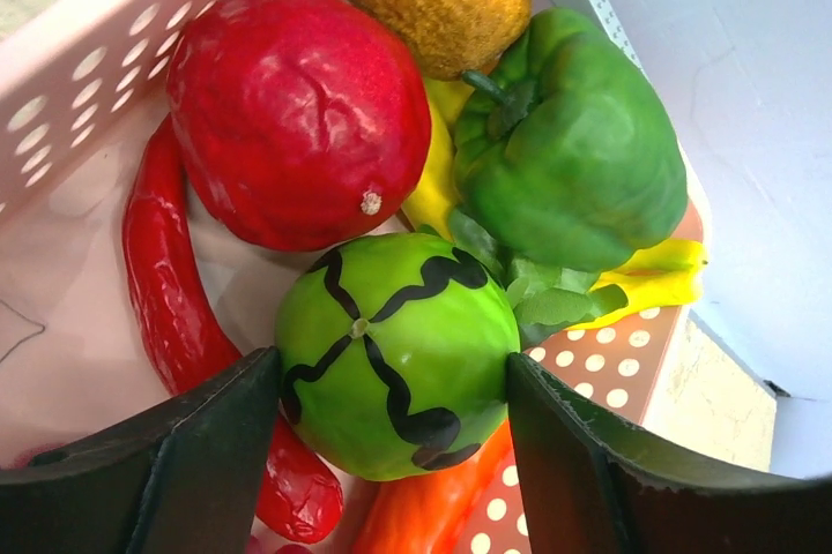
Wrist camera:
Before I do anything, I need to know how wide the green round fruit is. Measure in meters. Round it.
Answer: Approx. 0.07 meters.
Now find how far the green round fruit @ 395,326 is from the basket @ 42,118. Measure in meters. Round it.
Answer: Approx. 0.09 meters.
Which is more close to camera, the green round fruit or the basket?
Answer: The basket.
